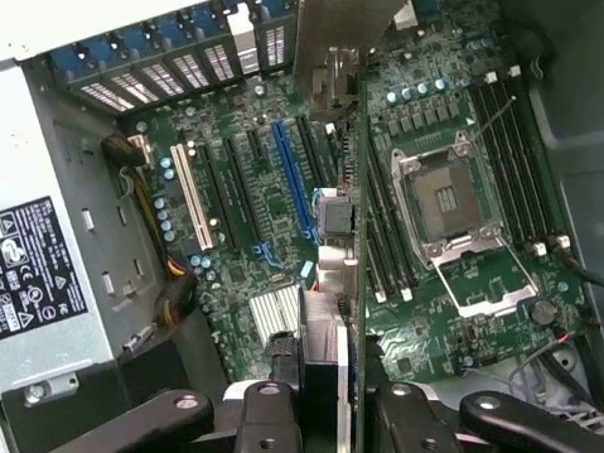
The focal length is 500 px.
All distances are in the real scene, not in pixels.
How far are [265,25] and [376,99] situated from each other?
0.452ft

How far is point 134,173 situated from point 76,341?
149mm

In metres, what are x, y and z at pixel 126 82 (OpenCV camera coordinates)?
(-0.116, -0.095, 0.322)

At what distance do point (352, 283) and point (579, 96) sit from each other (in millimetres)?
302

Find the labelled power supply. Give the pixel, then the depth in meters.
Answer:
(8,265), 0.259 meters

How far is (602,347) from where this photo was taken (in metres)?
0.42

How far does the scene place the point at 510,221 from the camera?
412 mm

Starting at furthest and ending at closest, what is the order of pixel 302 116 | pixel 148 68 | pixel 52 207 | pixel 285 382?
pixel 302 116
pixel 148 68
pixel 52 207
pixel 285 382

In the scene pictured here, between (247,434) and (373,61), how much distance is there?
14.34 inches

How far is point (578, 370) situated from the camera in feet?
1.45

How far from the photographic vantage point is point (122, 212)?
35.1 cm

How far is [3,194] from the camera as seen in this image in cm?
25.7

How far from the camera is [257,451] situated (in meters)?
0.08

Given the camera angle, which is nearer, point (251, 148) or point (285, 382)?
point (285, 382)

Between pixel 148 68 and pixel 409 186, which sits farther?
pixel 409 186

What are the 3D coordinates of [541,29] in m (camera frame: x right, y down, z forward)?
(0.180, -0.148, 0.367)

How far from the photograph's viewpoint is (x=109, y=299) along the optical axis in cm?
28.2

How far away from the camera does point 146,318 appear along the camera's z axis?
1.095 ft
